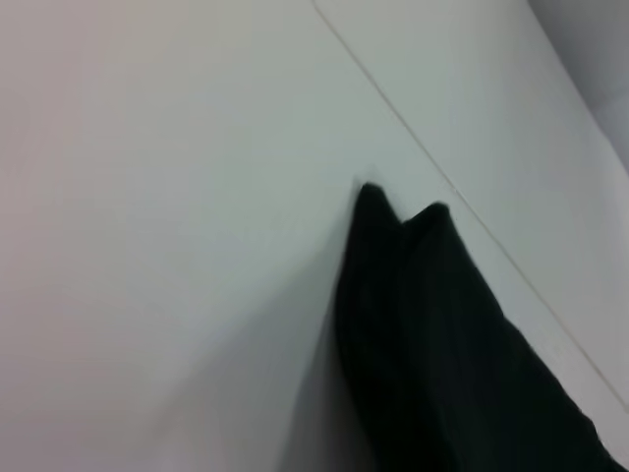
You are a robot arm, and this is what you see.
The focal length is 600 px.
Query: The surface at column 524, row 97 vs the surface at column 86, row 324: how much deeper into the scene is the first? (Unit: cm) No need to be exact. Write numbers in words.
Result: forty-nine centimetres
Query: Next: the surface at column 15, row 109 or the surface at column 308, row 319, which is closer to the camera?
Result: the surface at column 15, row 109
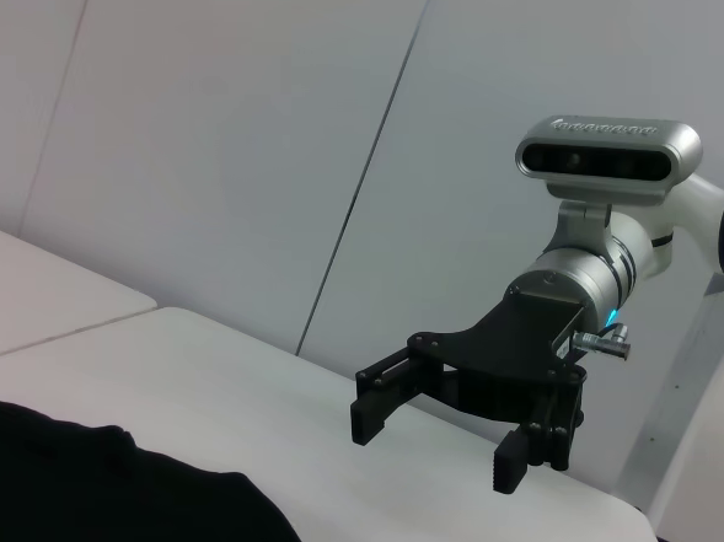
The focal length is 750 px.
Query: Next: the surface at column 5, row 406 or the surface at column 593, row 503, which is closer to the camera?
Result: the surface at column 5, row 406
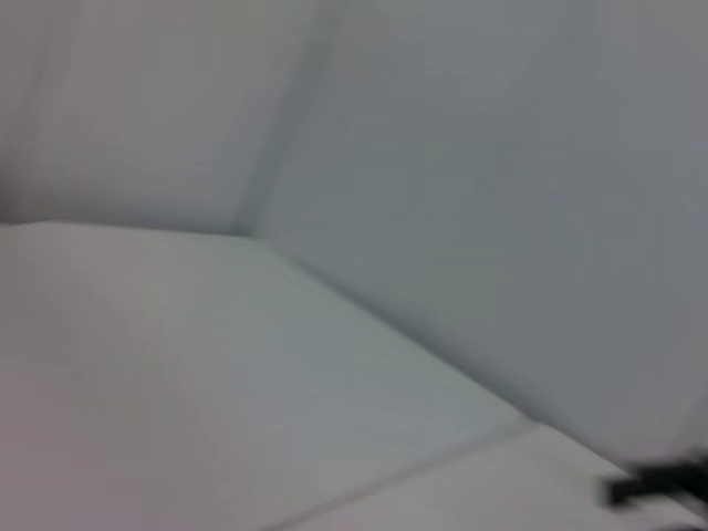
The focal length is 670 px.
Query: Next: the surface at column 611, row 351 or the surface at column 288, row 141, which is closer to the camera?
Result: the surface at column 611, row 351
